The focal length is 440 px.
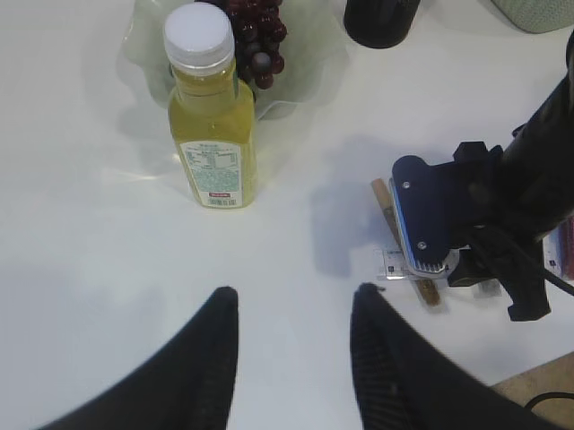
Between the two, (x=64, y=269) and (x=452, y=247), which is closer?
(x=452, y=247)

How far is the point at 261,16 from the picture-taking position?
0.398 meters

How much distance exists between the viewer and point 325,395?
364mm

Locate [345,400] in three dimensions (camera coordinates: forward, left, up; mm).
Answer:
(363, -48, -164)

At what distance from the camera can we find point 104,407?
0.217ft

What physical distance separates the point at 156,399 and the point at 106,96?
46.3cm

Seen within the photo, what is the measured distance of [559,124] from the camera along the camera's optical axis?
0.222m

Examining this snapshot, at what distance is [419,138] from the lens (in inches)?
18.55

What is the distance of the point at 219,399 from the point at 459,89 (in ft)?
1.598

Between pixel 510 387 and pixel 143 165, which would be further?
pixel 143 165

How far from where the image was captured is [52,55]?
49.3 centimetres

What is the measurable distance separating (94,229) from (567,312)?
439 millimetres

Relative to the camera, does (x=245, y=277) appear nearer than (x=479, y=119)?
Yes

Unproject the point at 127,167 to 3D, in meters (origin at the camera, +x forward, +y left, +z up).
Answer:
(0.440, 0.159, 0.033)

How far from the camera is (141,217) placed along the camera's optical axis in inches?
16.52

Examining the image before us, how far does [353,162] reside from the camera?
45.5 centimetres

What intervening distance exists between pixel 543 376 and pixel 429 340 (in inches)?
4.04

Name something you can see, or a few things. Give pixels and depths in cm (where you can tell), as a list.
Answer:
- yellow-liquid bottle (211,117): 30.1 cm
- clear plate (309,75)
